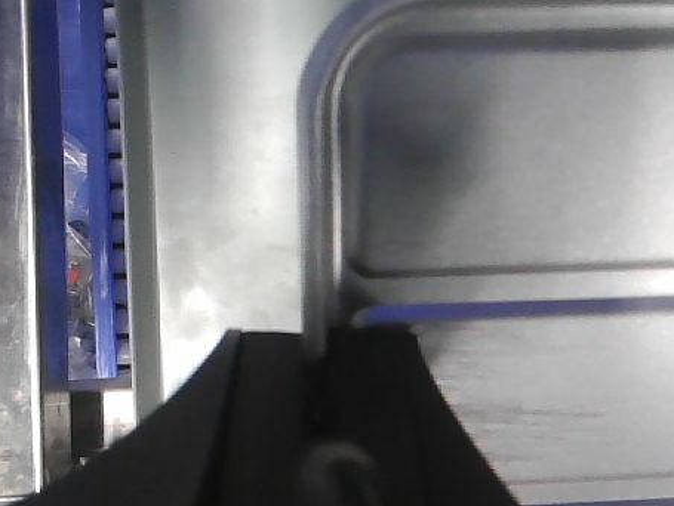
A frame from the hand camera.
1. Is the spot at <224, 468> nearer the camera than the spot at <622, 343>, or is it the reverse? Tell me briefly.
The spot at <224, 468>, it seems.
2. How far away from the viewer does the spot at <588, 135> sit? Tell me briefly.
Its depth is about 0.142m.
3. Need depth of the spot at <597, 304> from the camera. Tell me briefly.
It's roughly 0.146m from the lens.
4. Which has more distance from the camera: the spot at <17, 181> or the spot at <326, 389>? Tell me briefly.
The spot at <17, 181> is farther.
